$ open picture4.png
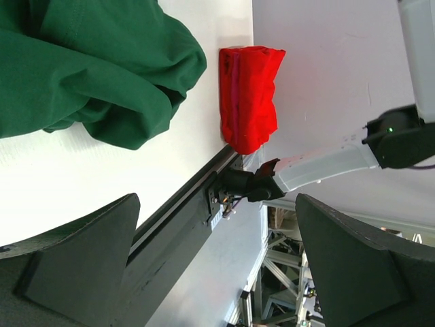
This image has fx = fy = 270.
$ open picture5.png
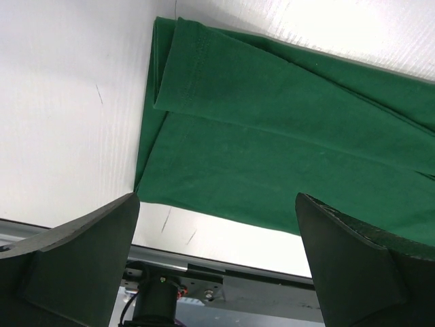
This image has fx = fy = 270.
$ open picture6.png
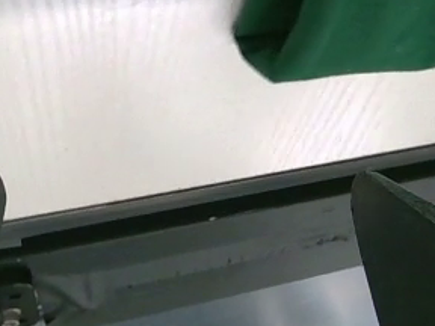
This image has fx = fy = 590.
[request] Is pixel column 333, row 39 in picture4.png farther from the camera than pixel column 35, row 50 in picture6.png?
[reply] yes
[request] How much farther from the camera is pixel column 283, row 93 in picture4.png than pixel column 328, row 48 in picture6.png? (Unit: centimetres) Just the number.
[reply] 63.0
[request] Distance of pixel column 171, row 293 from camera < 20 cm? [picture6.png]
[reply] no
